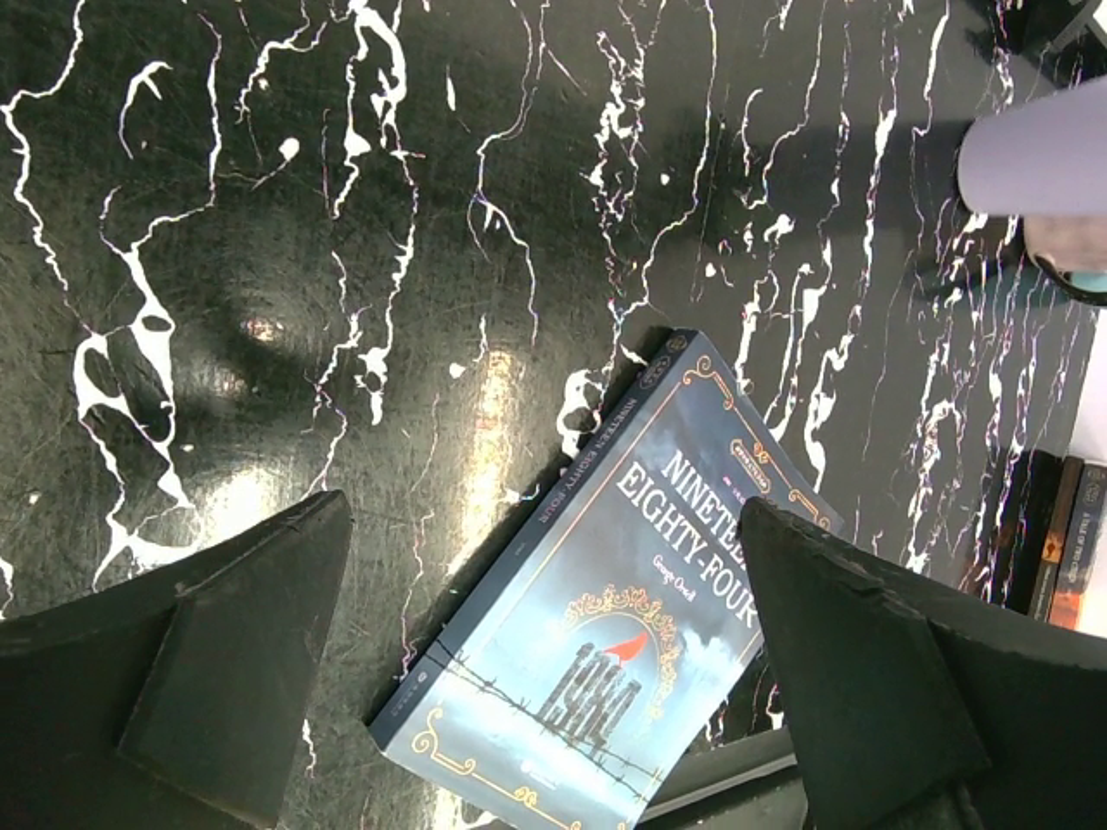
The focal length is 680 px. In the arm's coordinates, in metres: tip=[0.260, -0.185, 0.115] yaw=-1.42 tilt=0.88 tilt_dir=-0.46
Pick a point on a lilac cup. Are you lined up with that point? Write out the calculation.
Lilac cup: at (1038, 165)
Going straight down, the gripper lands at: (375, 430)
Gap right in the image ≈ 0.378 m
Gap up in the image ≈ 0.127 m
Image right, in the arm's axes = (cos(yaw), sin(yaw)) = (cos(-1.42), sin(-1.42)) = (0.150, -0.989)
Image up, in the arm's axes = (-sin(yaw), cos(yaw)) = (0.989, 0.150)
Move = gap right × image right + gap up × image up = 0.378 × (0.150, -0.989) + 0.127 × (0.989, 0.150) = (0.182, -0.355) m
Target = tip + move = (0.260, -0.185) + (0.182, -0.355) = (0.442, -0.540) m
Distance to move = √(0.182² + (-0.355)²) = 0.399 m
Lined up (within 0.02 m)? 0.399 ≥ 0.02, so no
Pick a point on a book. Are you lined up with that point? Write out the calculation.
Book: at (606, 623)
Going straight down, the gripper lands at: (375, 430)
Gap right in the image ≈ 0.092 m
Gap up in the image ≈ -0.091 m
Image right, in the arm's axes = (cos(yaw), sin(yaw)) = (cos(-1.42), sin(-1.42)) = (0.150, -0.989)
Image up, in the arm's axes = (-sin(yaw), cos(yaw)) = (0.989, 0.150)
Move = gap right × image right + gap up × image up = 0.092 × (0.150, -0.989) + (-0.091) × (0.989, 0.150) = (-0.076, -0.105) m
Target = tip + move = (0.260, -0.185) + (-0.076, -0.105) = (0.184, -0.290) m
Distance to move = √((-0.076)² + (-0.105)²) = 0.130 m
Lined up (within 0.02 m)? 0.130 ≥ 0.02, so no
